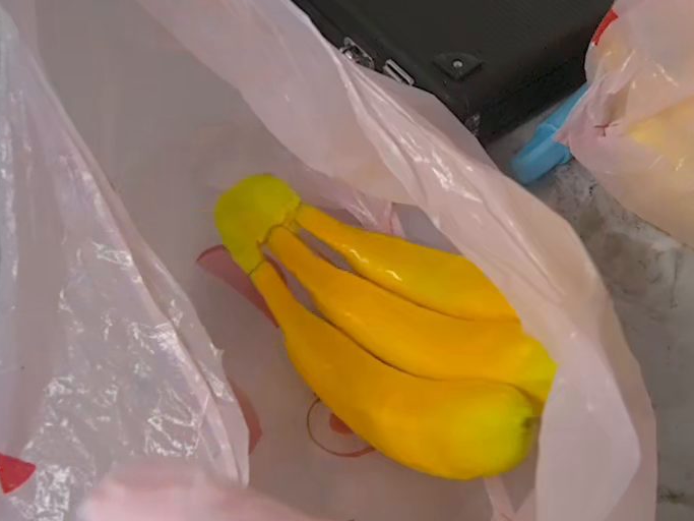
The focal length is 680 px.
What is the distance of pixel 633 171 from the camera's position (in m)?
0.376

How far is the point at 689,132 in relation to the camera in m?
0.355

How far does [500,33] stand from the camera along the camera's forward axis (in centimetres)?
45.7

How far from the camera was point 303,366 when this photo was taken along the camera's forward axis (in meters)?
0.343

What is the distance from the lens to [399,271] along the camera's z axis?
32.1 cm

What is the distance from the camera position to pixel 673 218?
37.3cm

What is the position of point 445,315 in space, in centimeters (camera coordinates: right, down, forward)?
(4.7, 2.3, 31.1)

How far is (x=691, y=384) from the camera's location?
37.0 centimetres

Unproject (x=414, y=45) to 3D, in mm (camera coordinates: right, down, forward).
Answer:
(48, -135, 455)

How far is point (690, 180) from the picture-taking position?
351 millimetres

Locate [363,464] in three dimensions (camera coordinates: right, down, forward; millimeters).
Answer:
(12, 97, 364)

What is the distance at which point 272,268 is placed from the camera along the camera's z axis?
0.354m
